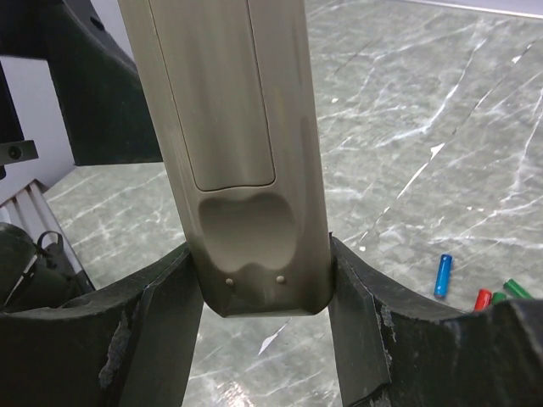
Suppose the image is mirrored across its vertical midline. Is the reddish battery near (485,296) then right or left of centre?
=> Left.
Gripper shoves the reddish battery near (485,296) sideways, camera view: which way does it go, right or left?
=> Right.
